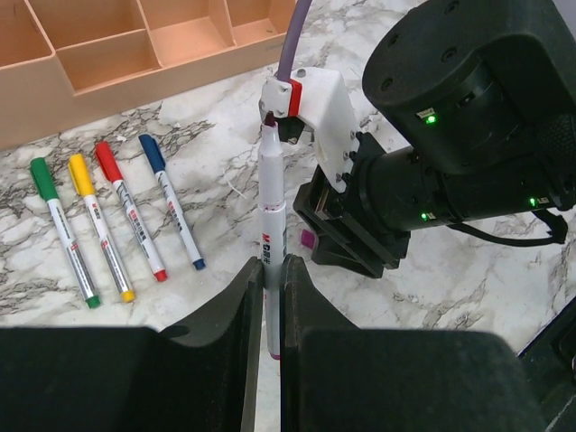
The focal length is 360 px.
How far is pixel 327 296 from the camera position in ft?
1.119

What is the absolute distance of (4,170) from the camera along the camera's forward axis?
30.9 centimetres

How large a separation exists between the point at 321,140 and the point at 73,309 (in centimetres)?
24.2

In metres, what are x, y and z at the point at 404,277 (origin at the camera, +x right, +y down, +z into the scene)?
(0.121, 0.065, 0.367)

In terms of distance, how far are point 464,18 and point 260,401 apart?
298 millimetres

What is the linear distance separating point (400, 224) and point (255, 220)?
6.16 inches

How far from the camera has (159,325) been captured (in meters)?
0.298

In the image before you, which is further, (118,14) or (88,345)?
(118,14)

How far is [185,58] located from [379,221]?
26.4 cm

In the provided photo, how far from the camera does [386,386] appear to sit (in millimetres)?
31

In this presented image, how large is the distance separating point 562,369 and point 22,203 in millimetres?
561

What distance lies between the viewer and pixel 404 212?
8.88 inches

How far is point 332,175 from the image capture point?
0.222 metres

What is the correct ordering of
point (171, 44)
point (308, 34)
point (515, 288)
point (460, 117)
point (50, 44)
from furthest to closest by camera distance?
point (308, 34) → point (515, 288) → point (171, 44) → point (50, 44) → point (460, 117)

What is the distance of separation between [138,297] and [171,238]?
5.8cm

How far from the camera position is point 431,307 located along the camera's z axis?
0.364 meters

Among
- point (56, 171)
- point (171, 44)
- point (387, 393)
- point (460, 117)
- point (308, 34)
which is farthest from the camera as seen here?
point (308, 34)

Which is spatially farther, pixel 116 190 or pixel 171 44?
pixel 171 44

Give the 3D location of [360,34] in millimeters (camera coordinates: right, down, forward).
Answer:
(97, -241, 470)

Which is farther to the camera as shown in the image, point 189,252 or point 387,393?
point 189,252

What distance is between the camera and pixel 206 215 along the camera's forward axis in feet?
1.112

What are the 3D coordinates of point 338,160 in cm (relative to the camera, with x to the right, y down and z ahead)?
(3.2, -3.5, 22.5)

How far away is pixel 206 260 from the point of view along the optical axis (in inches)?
12.81
